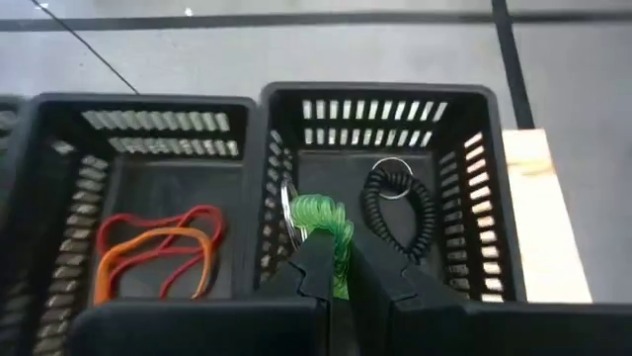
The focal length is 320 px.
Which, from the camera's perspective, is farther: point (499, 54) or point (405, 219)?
point (499, 54)

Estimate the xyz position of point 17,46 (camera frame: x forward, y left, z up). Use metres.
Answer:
(1.459, 1.357, 0.612)

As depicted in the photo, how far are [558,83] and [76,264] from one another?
5.466 feet

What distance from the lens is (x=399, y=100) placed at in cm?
16.0

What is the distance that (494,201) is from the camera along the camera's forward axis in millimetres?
142

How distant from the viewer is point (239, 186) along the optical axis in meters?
0.193

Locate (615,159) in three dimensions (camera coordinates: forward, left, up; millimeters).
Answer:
(1189, -1138, 78)

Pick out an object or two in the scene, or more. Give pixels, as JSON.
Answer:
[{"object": "black coil cord", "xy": [401, 202]}, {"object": "green coil band", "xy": [321, 220]}]

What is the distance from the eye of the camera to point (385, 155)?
0.196 m

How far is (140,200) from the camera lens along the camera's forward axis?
0.191 meters

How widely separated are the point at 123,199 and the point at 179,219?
3.8 cm

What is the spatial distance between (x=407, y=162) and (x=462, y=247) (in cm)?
5.8

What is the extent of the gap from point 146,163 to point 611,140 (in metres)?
1.617

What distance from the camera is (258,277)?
0.135 metres

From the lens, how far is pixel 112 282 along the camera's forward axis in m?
0.175

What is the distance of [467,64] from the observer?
1.357m

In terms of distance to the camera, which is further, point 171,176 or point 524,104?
point 524,104

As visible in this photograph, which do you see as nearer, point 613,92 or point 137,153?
point 137,153
